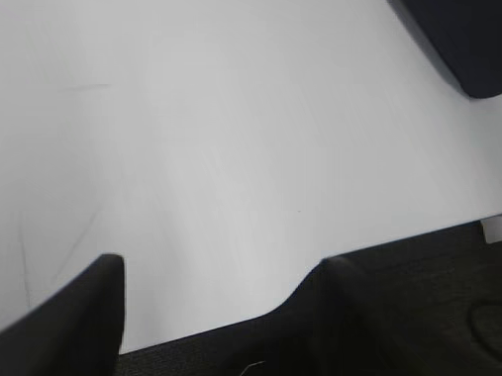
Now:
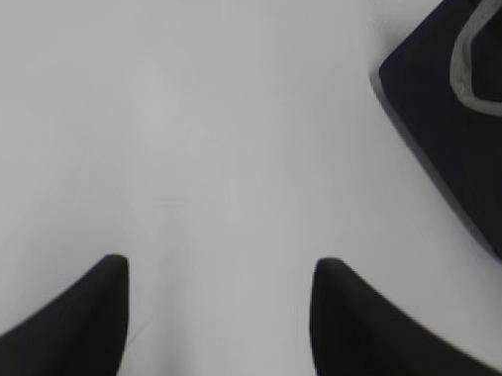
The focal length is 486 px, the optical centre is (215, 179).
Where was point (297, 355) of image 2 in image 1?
[260, 254]
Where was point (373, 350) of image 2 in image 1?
on the gripper
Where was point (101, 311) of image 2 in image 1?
on the gripper
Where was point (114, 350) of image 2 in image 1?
on the gripper
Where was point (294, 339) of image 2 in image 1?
[256, 238]
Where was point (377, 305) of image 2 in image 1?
on the gripper
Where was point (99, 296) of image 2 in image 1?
on the gripper
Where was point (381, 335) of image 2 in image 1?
on the gripper
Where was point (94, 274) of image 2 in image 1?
on the gripper
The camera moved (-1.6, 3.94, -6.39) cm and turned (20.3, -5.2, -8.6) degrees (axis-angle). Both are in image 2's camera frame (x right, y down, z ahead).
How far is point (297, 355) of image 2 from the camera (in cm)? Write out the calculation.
Same point in image 1: (260, 254)
Lens distortion: small
Corrected for the turn = (260, 254) rotated by (-20.3, 5.2, 8.6) degrees = (287, 462)
Shift in y = 462 - 355 = 107 px
Pixels from centre = 462 - 179 = 283 px
Depth = (focal length × move down - pixels from centre × move ahead) / shift = (486 × 3.94 - 283 × (-6.39)) / 107 = (1914.84 - (-1808.37)) / 107 = 3723.21 / 107 = 34.8 cm
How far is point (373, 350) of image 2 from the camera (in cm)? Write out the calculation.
Same point in image 1: it moves with the camera, so can't triangulate
Estimated depth ≈ 8.2 cm
